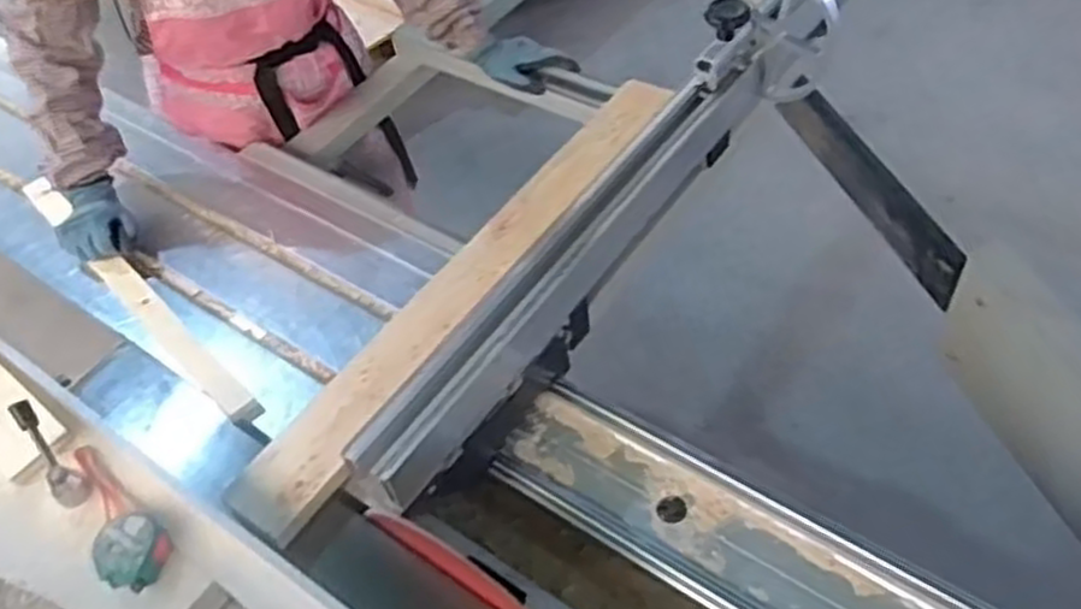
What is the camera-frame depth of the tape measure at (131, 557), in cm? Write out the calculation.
Edge pixels: (134, 511), (134, 592)
Real size parallel to the image plane ≈ 7.6 cm
Apparent size = 592 - 511 = 81 px
Focal length ≈ 890 px
Distance from the camera = focal length × real size / apparent size = 890 × 7.6 / 81 = 83.5 cm
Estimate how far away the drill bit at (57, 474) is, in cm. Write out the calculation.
Edge pixels: (8, 406), (82, 502)
Real size parallel to the image plane ≈ 12.2 cm
Apparent size = √((82 - 8)² + (502 - 406)²) = 121 px
Distance from the camera = focal length × real size / apparent size = 890 × 12.2 / 121 = 89.7 cm
